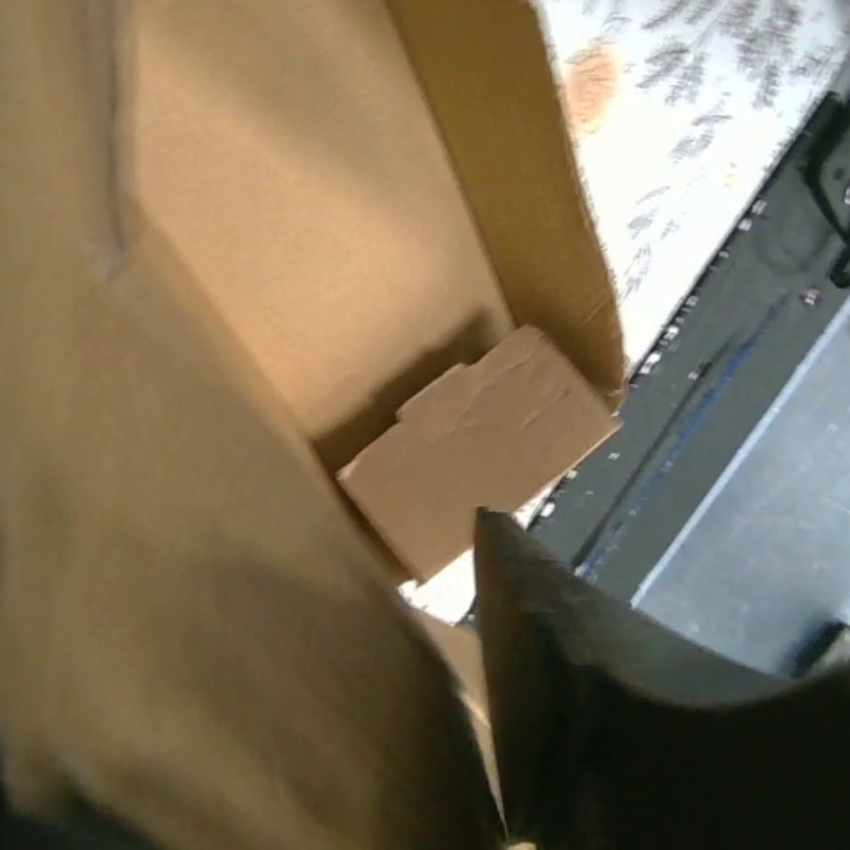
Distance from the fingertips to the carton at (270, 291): 110 millimeters.
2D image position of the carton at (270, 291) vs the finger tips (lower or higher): Higher.
